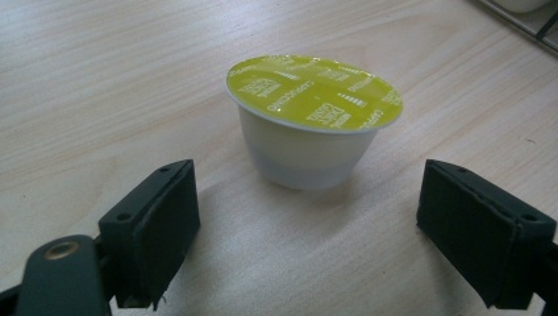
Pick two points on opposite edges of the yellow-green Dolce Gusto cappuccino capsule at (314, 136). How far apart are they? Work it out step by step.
True size: about 4.8 cm
Opposite edges: (314, 58), (314, 188)
Size in the image = 188 - 58 = 130 px
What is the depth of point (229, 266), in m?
0.096
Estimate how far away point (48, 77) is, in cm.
13.7
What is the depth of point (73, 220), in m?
0.104
